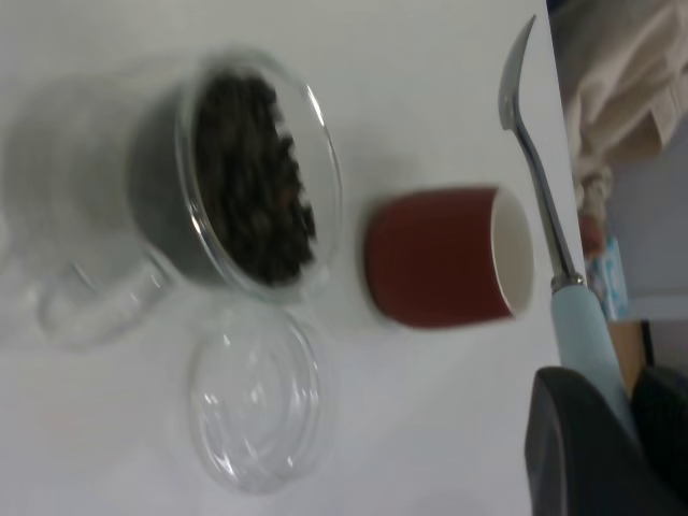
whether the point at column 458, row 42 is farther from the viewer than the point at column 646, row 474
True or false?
true
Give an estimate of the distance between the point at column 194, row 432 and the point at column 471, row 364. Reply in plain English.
In the real scene, the point at column 194, row 432 and the point at column 471, row 364 are separated by 31.6 centimeters, point to point.
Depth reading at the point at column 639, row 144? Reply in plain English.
From where the picture was taken, the point at column 639, row 144 is about 113.4 centimeters away.
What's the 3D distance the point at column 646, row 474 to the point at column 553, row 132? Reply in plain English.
The 3D distance between the point at column 646, row 474 and the point at column 553, row 132 comes to 79.2 centimeters.
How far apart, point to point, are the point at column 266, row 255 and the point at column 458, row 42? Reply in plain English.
The estimated distance from the point at column 458, row 42 to the point at column 266, row 255 is 42.6 centimeters.
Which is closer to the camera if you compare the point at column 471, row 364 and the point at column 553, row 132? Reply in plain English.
Between the point at column 471, row 364 and the point at column 553, row 132, the one that comes first in depth is the point at column 471, row 364.
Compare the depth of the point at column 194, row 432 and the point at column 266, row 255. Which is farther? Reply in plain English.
When the point at column 194, row 432 and the point at column 266, row 255 are compared by camera distance, the farther is the point at column 194, row 432.
